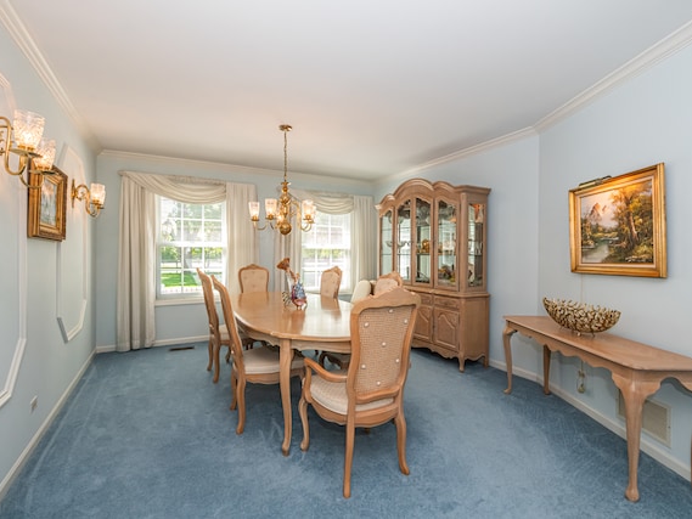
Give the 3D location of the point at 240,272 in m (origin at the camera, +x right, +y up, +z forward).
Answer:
(-1.38, -0.17, 4.41)

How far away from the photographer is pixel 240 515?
1.66 m

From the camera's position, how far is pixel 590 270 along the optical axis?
8.93 feet

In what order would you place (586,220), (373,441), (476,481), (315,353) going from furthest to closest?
1. (315,353)
2. (586,220)
3. (373,441)
4. (476,481)

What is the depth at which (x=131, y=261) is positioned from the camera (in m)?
4.32

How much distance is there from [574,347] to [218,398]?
9.18 ft

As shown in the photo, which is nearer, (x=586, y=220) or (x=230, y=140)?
(x=586, y=220)

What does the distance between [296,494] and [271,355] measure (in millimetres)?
1008

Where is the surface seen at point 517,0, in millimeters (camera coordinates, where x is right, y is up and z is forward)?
(860, 1302, 1736)

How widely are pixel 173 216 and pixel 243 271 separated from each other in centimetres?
132

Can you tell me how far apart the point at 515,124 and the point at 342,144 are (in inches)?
70.6

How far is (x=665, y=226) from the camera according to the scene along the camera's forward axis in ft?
7.05

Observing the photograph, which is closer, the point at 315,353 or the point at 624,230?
the point at 624,230

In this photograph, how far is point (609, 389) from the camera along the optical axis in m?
2.58

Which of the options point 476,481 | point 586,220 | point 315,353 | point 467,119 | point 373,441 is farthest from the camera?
point 315,353

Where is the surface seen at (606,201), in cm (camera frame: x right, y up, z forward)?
(194, 44, 259)

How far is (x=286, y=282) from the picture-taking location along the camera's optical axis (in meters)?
3.38

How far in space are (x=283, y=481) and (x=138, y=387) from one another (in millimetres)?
2087

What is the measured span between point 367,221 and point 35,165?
4668 mm

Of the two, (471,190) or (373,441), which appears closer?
(373,441)

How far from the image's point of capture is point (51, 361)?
98.6 inches

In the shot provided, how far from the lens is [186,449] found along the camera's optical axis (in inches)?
87.3

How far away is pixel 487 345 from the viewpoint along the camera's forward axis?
12.8ft
